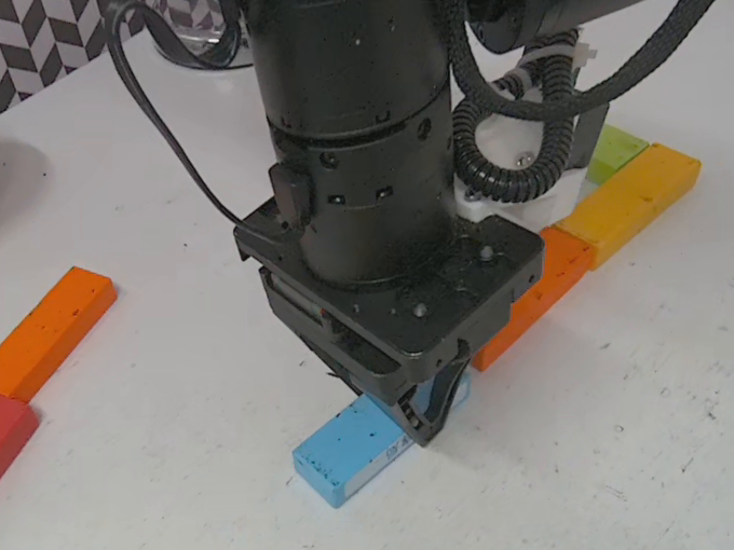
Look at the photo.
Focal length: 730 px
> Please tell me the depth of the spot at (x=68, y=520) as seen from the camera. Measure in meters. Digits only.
0.294
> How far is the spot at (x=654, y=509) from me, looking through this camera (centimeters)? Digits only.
31.2
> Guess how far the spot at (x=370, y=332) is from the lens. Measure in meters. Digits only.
0.241
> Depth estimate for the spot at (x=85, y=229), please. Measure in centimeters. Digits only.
44.4
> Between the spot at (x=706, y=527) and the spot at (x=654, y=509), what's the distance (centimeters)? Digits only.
1.8
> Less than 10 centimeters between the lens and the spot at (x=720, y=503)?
no
